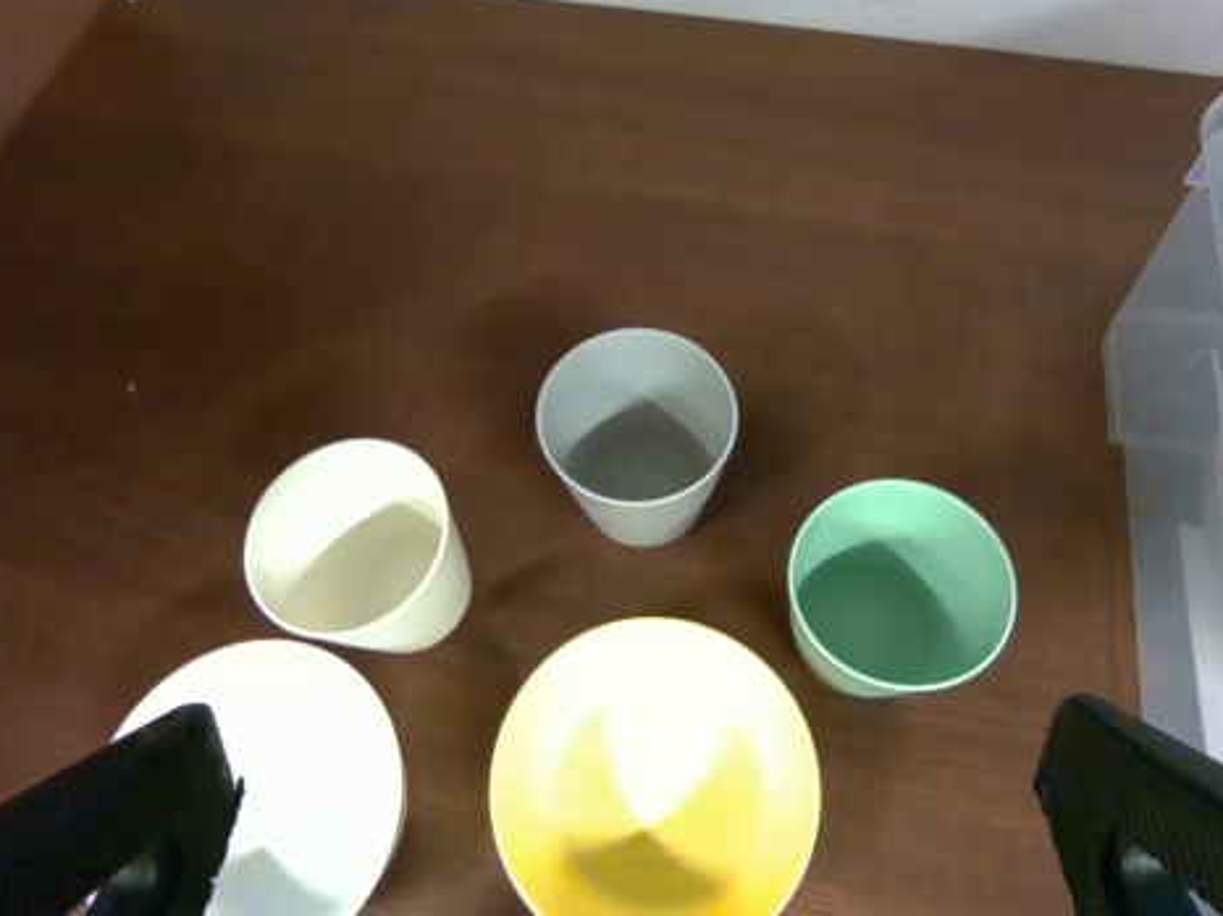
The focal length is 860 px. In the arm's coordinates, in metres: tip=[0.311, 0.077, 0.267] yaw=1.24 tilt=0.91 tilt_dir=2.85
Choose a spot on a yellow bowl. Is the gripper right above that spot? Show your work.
Yellow bowl: pixel (652, 759)
Spot straight below the gripper: (680, 830)
Offset right in the image ≈ -0.011 m
Offset up in the image ≈ 0.027 m
Image right, in the arm's axes = (cos(yaw), sin(yaw)) = (cos(1.24), sin(1.24)) = (0.325, 0.946)
Image up, in the arm's axes = (-sin(yaw), cos(yaw)) = (-0.946, 0.325)
Move = offset right × image right + offset up × image up = -0.011 × (0.325, 0.946) + 0.027 × (-0.946, 0.325) = (-0.029, -0.002) m
New position = tip + move = (0.311, 0.077) + (-0.029, -0.002) = (0.282, 0.075) m
Length of the move = √((-0.029)² + (-0.002)²) = 0.029 m
Lined up (within 0.02 m)? 0.029 ≥ 0.02, so no
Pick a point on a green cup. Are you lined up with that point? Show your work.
Green cup: pixel (901, 576)
Spot straight below the gripper: (680, 830)
Offset right in the image ≈ 0.098 m
Offset up in the image ≈ 0.101 m
Image right, in the arm's axes = (cos(yaw), sin(yaw)) = (cos(1.24), sin(1.24)) = (0.325, 0.946)
Image up, in the arm's axes = (-sin(yaw), cos(yaw)) = (-0.946, 0.325)
Move = offset right × image right + offset up × image up = 0.098 × (0.325, 0.946) + 0.101 × (-0.946, 0.325) = (-0.064, 0.126) m
New position = tip + move = (0.311, 0.077) + (-0.064, 0.126) = (0.247, 0.203) m
Length of the move = √((-0.064)² + 0.126²) = 0.141 m
Lined up (within 0.02 m)? 0.141 ≥ 0.02, so no
